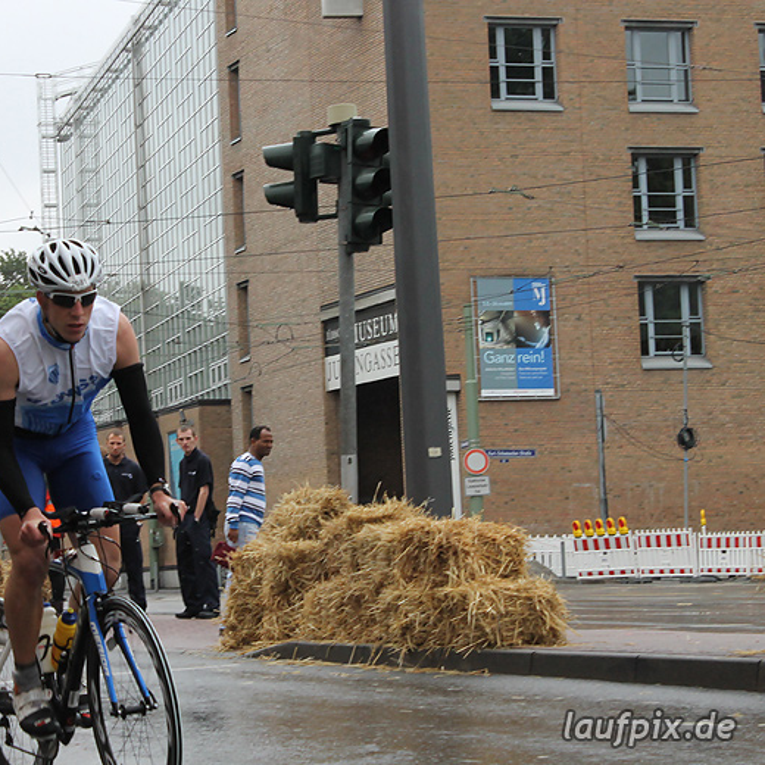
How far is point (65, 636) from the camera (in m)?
5.30
